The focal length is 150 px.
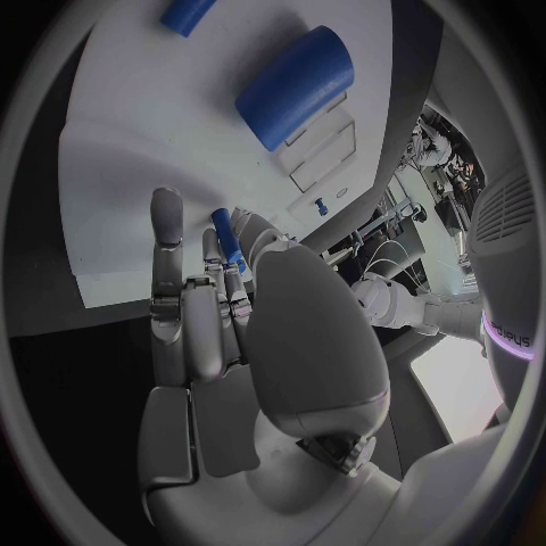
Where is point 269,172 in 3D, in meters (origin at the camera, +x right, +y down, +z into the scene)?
(0.000, -0.070, 0.124)

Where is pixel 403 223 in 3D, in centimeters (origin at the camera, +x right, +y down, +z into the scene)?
(132.8, -38.5, 114.6)

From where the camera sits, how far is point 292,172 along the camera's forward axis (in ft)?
0.393

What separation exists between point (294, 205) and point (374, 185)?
0.846ft

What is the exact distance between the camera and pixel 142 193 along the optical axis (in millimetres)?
71

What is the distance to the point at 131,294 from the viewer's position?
0.153m

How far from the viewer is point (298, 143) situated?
0.100m

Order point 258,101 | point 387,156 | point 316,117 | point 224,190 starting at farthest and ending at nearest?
point 387,156 → point 224,190 → point 316,117 → point 258,101

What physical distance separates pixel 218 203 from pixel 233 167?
2.9cm

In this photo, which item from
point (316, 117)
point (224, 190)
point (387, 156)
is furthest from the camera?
point (387, 156)

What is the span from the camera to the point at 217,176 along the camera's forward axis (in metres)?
0.098

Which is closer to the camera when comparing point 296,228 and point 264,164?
point 264,164

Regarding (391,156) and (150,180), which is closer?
(150,180)

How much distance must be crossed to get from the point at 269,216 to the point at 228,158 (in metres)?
0.101

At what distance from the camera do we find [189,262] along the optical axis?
0.573ft

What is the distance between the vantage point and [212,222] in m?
0.136

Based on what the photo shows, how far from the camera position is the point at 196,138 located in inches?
2.67

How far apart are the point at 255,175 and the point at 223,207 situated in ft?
0.117

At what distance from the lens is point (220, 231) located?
0.121 metres

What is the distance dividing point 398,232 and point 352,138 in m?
1.634

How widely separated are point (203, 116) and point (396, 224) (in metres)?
1.770

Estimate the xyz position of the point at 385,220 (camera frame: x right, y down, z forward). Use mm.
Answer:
(1069, -384, 1146)
